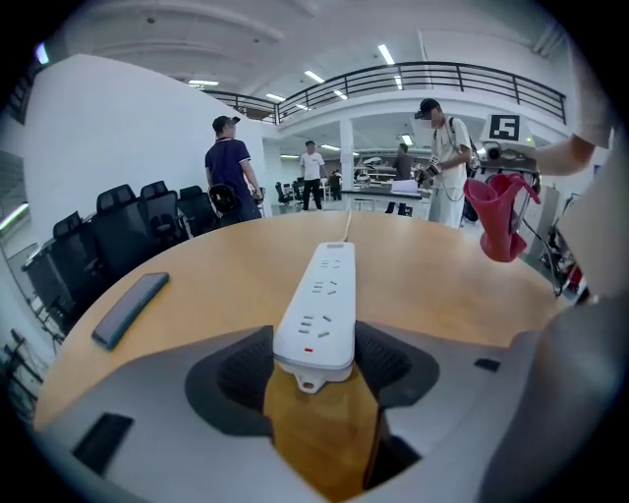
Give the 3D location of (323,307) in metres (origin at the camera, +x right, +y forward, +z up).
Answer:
(0.007, 0.108, -0.042)

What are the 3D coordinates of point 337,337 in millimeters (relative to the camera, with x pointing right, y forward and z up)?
(16, 89, -57)

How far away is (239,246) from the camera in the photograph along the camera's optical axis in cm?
33.0

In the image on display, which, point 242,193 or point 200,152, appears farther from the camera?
point 200,152

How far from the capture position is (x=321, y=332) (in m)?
0.094

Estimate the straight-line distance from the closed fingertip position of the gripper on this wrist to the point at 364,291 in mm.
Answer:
85

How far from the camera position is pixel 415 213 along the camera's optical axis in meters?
1.260

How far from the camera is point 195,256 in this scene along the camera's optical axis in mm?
292

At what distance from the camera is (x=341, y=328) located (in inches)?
3.73

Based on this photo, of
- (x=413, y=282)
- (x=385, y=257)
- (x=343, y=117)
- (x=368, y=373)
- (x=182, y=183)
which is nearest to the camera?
(x=368, y=373)

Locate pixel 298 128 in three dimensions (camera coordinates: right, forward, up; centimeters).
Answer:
(-48.5, 379.9, 382.5)

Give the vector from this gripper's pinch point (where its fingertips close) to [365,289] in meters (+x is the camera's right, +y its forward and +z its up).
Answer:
(0.056, 0.068, 0.006)

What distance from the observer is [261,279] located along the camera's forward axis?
20.9 centimetres

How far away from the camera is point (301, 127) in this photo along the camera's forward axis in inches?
147.16

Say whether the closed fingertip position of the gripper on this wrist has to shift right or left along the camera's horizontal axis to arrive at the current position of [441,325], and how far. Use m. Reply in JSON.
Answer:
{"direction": "right", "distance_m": 0.122}

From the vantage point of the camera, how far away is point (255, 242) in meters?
0.344

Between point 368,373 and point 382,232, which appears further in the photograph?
point 382,232

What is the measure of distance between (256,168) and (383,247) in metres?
3.228

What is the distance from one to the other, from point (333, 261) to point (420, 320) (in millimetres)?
110

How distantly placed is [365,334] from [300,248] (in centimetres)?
23.3

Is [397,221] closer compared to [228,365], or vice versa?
[228,365]

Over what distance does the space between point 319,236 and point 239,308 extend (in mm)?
242

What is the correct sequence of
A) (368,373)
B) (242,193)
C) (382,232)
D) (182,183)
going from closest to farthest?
(368,373) < (382,232) < (242,193) < (182,183)

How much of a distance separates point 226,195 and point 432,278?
139.1cm

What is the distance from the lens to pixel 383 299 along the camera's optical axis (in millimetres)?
160

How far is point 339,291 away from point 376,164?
419.6 centimetres

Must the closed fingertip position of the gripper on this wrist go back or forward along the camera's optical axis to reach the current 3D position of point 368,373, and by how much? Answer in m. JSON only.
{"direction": "back", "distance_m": 0.037}
